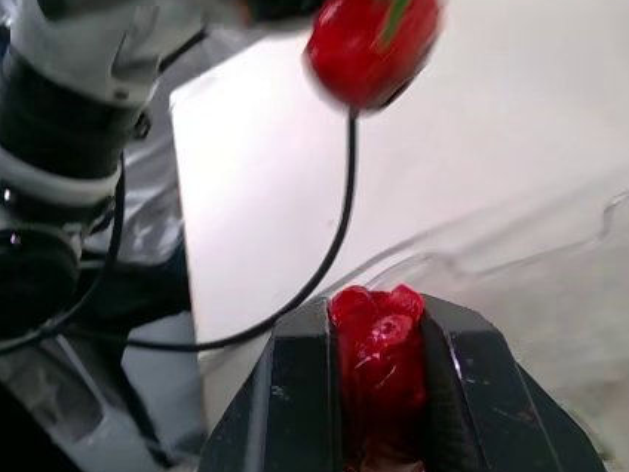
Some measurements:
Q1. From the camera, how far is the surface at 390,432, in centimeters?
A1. 8 centimeters.

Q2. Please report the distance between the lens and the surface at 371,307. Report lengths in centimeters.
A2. 8 centimeters.

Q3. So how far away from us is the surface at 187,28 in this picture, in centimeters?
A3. 23 centimeters.

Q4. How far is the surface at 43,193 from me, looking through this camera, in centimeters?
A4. 26 centimeters.

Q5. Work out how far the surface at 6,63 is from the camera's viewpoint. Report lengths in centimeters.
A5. 24 centimeters.

